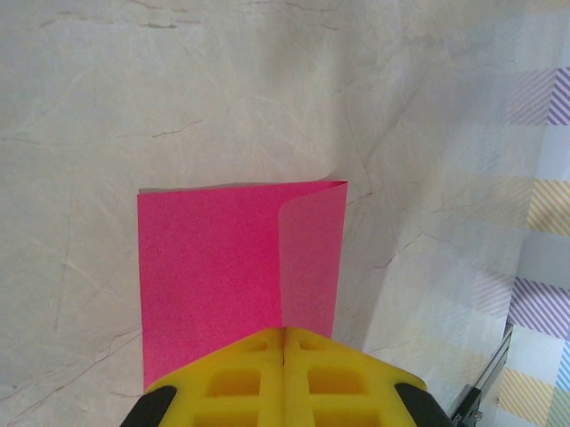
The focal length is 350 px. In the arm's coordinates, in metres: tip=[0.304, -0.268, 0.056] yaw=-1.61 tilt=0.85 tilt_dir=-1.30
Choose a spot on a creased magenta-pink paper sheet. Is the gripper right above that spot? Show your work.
Creased magenta-pink paper sheet: pixel (238, 261)
Where the gripper would land: (204, 305)
Error right in the picture ~ 0.015 m
Error up in the picture ~ 0.012 m
Picture right, in the arm's axes = (cos(yaw), sin(yaw)) = (cos(-1.61), sin(-1.61)) = (-0.039, -0.999)
Picture up, in the arm's axes = (-sin(yaw), cos(yaw)) = (0.999, -0.039)
Move = error right * picture right + error up * picture up = 0.015 * (-0.039, -0.999) + 0.012 * (0.999, -0.039) = (0.011, -0.015) m
Target = tip + move = (0.304, -0.268) + (0.011, -0.015) = (0.315, -0.283) m
Distance to move = sqrt(0.011**2 + (-0.015)**2) = 0.019 m
Lined up (within 0.02 m)? 0.019 < 0.02, so yes
